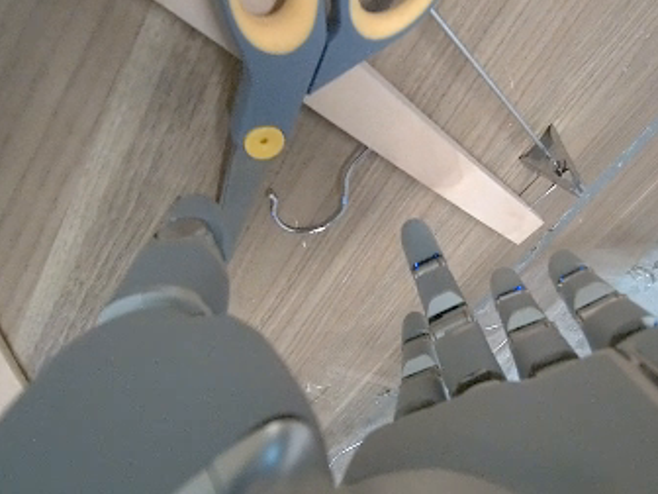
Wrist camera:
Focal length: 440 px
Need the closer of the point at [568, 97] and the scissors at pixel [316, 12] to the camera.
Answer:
The scissors at pixel [316, 12]
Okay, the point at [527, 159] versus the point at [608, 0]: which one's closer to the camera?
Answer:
The point at [608, 0]
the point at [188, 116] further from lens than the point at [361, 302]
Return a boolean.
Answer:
False
